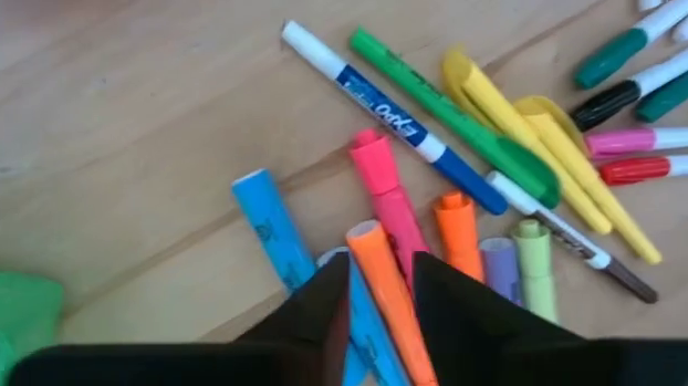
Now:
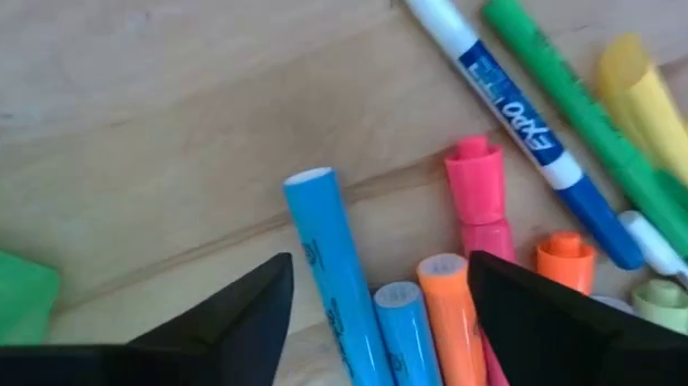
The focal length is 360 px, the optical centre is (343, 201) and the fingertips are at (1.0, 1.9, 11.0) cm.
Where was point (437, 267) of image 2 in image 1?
[360, 231]
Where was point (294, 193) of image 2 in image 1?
[241, 190]
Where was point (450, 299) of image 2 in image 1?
[374, 253]
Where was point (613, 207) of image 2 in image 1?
[477, 170]
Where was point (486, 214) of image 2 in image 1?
[386, 185]
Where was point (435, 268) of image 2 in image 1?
[359, 232]
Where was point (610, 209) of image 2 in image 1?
[474, 172]
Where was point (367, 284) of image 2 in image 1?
[311, 254]
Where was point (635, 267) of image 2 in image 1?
[503, 211]
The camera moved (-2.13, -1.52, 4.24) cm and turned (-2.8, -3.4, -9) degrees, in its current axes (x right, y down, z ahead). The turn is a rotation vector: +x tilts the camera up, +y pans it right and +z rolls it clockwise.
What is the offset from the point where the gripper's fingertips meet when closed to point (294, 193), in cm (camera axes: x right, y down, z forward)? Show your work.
Same point in image 1: (241, 190)
Lens distortion: small
Corrected for the turn = (241, 190) rotated by (2.8, 3.4, 9) degrees = (268, 159)
Disparity in y = 159 - 193 = -34 px
Pixels from centre = 159 - 201 = -42 px
Depth = (focal length * move down - pixels from centre * move ahead) / disparity = (360 * (-1.52) - (-42) * 4.24) / (-34) = (-547.2 - (-178.08)) / (-34) = -369.12 / (-34) = 10.9 cm
Right of the camera = (x - centre x) * depth / focal length = (294 - 343) * 10.9 / 360 = -1.5 cm
Down from the camera = (y - centre y) * depth / focal length = (193 - 201) * 10.9 / 360 = -0.2 cm
Offset = (right, down, depth) - fingertips = (-1.5, -0.2, 10.9) - (1.0, 1.9, 11.0) = (-2.5, -2.1, -0.1) cm
Would closing now pinch that exact spot? no
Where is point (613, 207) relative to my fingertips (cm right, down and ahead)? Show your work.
Same point in image 1: (477, 170)
Lens distortion: small
Corrected for the turn = (477, 170) rotated by (2.8, 3.4, 9) degrees = (507, 175)
Disparity in x = 507 - 613 = -106 px
Pixels from centre = 507 - 343 = 164 px
Depth = (focal length * move right - pixels from centre * move ahead) / disparity = (360 * (-2.13) - 164 * 4.24) / (-106) = (-766.8 - 695.36) / (-106) = -1462.16 / (-106) = 13.8 cm
Right of the camera ≈ 10.5 cm
Down from the camera ≈ 0.2 cm
Offset = (right, down, depth) - fingertips = (10.5, 0.2, 13.8) - (1.0, 1.9, 11.0) = (9.5, -1.7, 2.8) cm
Would closing now pinch that exact spot? no
